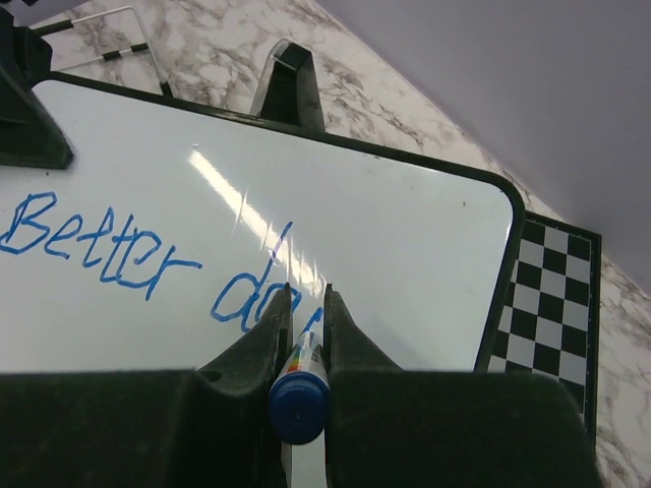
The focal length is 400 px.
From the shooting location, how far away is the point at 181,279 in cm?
21.4

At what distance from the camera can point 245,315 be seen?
20.5cm

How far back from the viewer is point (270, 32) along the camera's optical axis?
0.710m

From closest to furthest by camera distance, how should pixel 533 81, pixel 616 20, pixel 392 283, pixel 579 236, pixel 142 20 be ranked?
pixel 392 283 → pixel 616 20 → pixel 533 81 → pixel 579 236 → pixel 142 20

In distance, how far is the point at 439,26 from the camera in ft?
1.946

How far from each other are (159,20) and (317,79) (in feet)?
0.984

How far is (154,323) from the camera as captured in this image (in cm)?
21.0

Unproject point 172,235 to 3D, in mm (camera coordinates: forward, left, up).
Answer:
(219, 86, 6)

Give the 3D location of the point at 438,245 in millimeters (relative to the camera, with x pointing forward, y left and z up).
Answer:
(202, -56, 0)

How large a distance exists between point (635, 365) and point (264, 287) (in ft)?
1.926

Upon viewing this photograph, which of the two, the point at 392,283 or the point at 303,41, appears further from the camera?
the point at 303,41

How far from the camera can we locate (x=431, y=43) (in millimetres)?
622

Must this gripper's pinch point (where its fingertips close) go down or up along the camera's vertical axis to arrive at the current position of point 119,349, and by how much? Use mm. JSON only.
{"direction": "down", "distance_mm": 35}

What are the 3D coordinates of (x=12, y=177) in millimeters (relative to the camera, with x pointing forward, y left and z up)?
(234, 187, 41)

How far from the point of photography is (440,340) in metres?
0.191

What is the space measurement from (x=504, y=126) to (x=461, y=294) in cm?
51.1

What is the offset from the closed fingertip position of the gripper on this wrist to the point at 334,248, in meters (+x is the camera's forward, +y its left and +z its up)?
(0.059, -0.009, 0.018)

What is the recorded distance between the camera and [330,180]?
21.8 centimetres

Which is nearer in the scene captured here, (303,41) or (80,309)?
(80,309)

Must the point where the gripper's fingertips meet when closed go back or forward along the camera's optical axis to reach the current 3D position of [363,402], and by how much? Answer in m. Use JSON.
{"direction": "back", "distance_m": 0.117}

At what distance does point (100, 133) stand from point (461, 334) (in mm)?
234

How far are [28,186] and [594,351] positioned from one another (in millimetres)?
631

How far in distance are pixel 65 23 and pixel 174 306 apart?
51.9 cm

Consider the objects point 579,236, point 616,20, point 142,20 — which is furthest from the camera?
point 142,20

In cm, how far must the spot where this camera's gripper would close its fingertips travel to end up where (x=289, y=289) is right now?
5.1

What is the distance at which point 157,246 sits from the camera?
0.719ft

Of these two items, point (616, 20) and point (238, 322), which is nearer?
point (238, 322)
